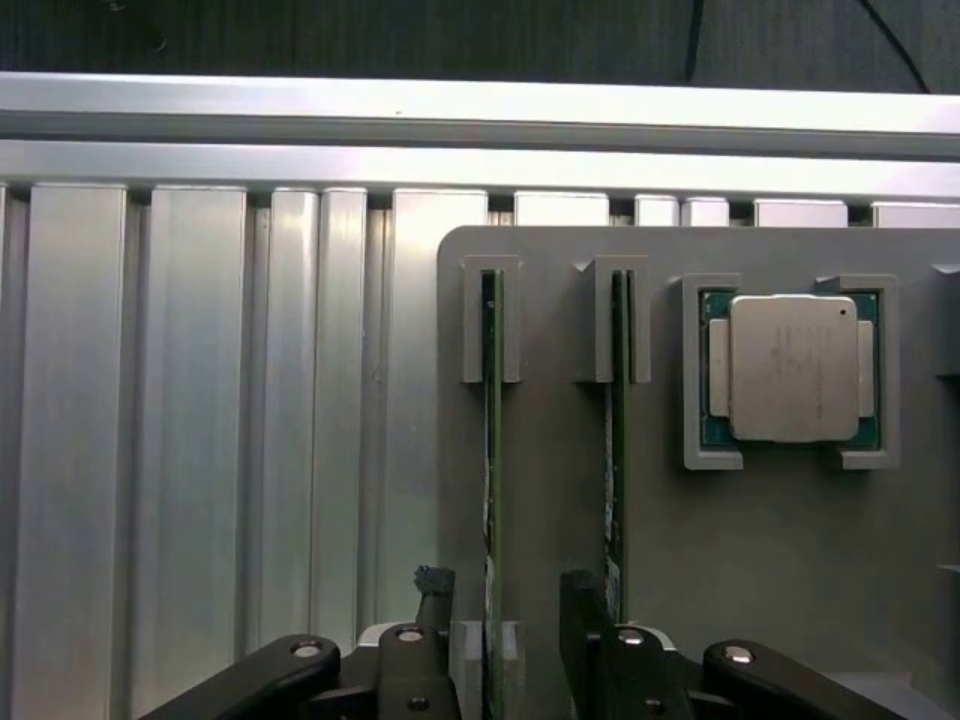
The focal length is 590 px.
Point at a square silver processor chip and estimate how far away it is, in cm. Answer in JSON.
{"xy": [791, 369], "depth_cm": 17.1}
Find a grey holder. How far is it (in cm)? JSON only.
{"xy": [549, 450], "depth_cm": 18.3}
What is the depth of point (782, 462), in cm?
18.4
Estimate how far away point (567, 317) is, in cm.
18.5
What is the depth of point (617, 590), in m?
0.165
